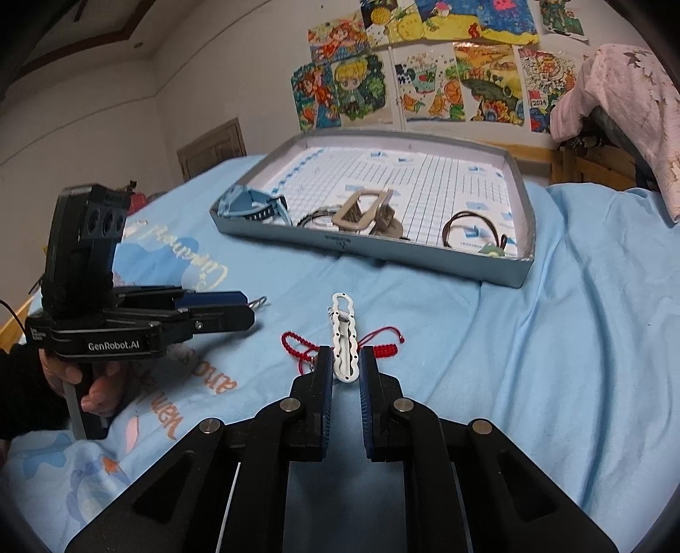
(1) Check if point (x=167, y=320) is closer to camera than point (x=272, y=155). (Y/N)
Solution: Y
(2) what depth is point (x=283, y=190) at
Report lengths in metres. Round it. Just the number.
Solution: 0.33
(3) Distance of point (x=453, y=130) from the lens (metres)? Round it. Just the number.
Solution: 0.86
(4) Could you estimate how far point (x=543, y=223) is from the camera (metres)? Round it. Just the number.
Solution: 0.22
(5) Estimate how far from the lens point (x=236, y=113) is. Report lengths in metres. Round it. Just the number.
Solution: 1.28
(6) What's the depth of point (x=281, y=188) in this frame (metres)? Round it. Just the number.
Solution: 0.33
